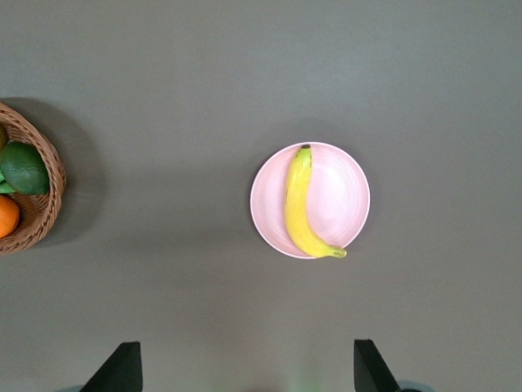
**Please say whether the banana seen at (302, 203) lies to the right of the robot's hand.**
yes

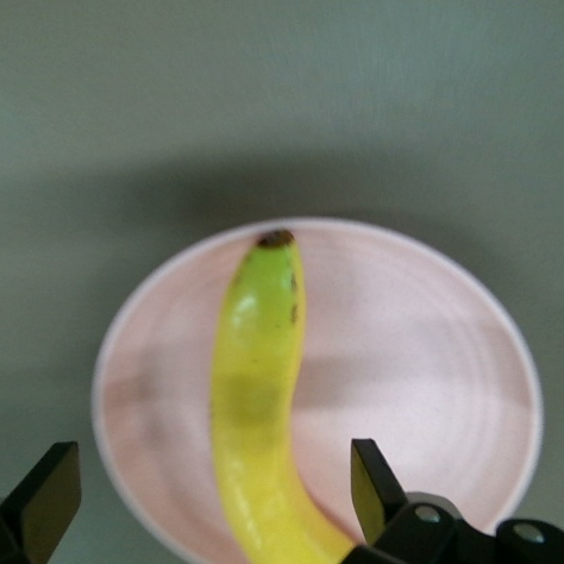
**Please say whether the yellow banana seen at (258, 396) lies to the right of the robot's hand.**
yes

